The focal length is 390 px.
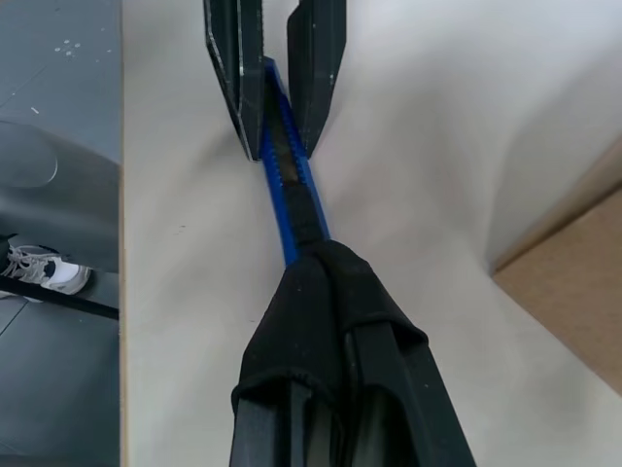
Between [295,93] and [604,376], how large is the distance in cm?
12.3

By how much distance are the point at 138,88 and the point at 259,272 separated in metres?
0.091

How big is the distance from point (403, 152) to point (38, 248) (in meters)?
0.332

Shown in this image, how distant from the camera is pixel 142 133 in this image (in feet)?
0.453

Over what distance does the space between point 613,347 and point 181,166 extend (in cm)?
13.5

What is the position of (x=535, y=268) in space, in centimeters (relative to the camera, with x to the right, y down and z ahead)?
(6.1, 0.9, 10.0)

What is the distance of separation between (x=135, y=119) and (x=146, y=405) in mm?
99

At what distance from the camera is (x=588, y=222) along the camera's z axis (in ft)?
0.260

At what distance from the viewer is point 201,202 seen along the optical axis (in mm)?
125

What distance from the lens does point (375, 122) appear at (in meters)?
0.140

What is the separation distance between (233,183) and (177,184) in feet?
0.063

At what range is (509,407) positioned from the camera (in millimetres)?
100

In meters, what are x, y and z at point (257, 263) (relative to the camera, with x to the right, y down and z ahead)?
(-0.014, 0.009, 0.116)

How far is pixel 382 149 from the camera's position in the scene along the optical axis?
0.135m

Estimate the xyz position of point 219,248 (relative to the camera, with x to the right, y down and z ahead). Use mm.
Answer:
(-26, 5, 118)

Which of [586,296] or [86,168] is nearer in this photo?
[586,296]

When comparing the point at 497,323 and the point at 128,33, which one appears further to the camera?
the point at 128,33

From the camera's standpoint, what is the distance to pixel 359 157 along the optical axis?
5.23 inches

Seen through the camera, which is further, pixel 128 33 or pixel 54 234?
pixel 54 234

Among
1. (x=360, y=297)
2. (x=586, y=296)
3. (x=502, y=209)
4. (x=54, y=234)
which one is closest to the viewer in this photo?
(x=360, y=297)

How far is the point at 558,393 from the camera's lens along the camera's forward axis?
0.102 meters

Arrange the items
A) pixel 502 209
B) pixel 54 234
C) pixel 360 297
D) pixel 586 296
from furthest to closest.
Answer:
pixel 54 234 → pixel 502 209 → pixel 586 296 → pixel 360 297

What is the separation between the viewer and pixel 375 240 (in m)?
0.119
